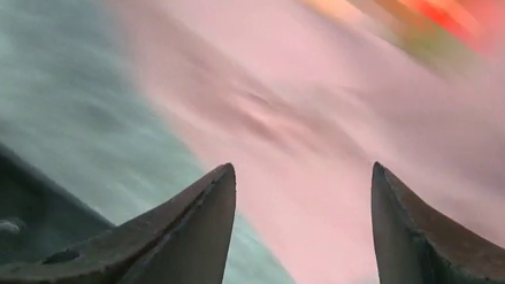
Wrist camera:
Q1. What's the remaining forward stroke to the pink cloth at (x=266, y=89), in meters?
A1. 0.104 m

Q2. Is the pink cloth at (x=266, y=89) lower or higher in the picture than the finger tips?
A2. Higher

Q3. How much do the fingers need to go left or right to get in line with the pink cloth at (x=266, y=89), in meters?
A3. Left by 0.026 m

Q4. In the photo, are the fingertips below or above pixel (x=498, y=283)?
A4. Above

